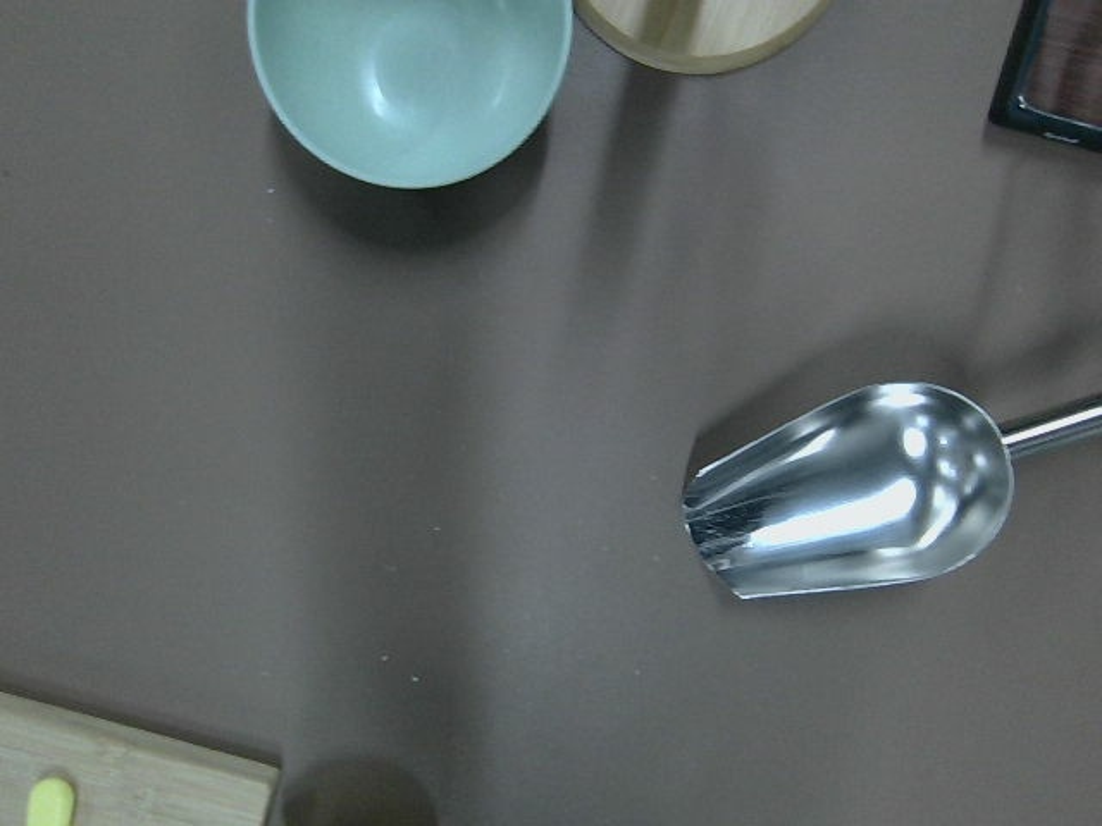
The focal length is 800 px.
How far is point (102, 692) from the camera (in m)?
0.43
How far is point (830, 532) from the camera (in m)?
0.39
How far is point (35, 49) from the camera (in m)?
0.38
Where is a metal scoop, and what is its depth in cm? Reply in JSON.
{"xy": [885, 486], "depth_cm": 38.7}
